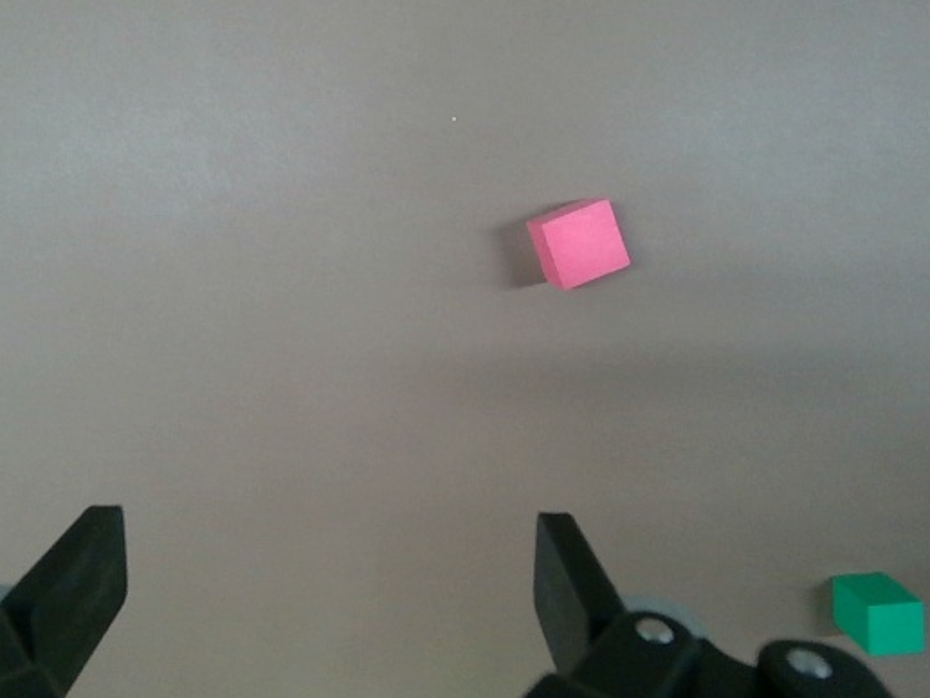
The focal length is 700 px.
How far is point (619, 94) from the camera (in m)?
0.622
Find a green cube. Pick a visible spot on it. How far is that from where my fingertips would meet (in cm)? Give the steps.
Where the fingertips would meet: pixel (331, 551), depth: about 16.4 cm
Green cube: pixel (880, 614), depth: about 63.5 cm
Ahead = object depth - fingertip depth = 63.5 - 16.4 = 47.1 cm
Right of the fingertips: about 47.4 cm
Down from the fingertips: about 23.7 cm
Distance = sqrt(ahead^2 + right^2 + down^2) = sqrt(47.1^2 + 47.4^2 + 23.7^2) = 70.9 cm
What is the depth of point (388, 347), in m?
0.655
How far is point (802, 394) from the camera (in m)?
0.653
